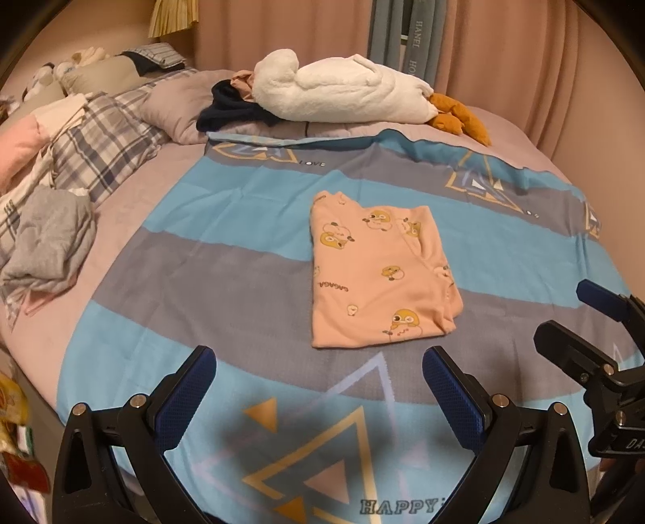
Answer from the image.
The depth of the surface at (x=454, y=186) is 490 mm.
The camera is separated from the surface at (x=378, y=362) by 244 mm.
As far as I can tell, the surface at (x=214, y=387) is 217 mm from the camera.
